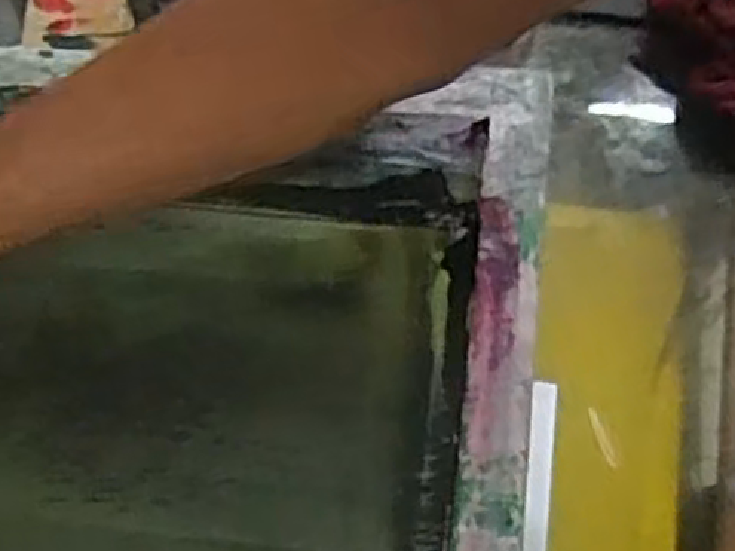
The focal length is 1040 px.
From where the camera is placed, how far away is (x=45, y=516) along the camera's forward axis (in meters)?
0.461

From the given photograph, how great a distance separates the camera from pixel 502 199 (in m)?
0.482

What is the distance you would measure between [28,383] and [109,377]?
41mm

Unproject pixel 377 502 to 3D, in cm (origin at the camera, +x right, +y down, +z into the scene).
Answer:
(0.4, 10.2, 45.5)

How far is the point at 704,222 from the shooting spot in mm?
602

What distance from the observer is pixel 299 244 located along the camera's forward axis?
0.520 metres

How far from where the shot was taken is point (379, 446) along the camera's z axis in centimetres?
46.7

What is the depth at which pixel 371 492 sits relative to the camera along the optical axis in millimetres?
457

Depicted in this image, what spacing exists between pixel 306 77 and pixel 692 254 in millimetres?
274

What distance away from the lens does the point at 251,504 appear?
460 mm

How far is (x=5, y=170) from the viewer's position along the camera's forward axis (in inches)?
17.05

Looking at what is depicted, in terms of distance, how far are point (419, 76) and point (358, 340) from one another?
0.413 ft

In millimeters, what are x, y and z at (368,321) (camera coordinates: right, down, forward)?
(0, 24, 498)

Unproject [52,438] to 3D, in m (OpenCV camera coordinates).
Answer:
(-0.150, 0.078, 0.480)

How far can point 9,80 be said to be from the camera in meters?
0.538

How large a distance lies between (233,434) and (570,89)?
0.298 meters

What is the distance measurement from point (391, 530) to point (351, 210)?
166 millimetres
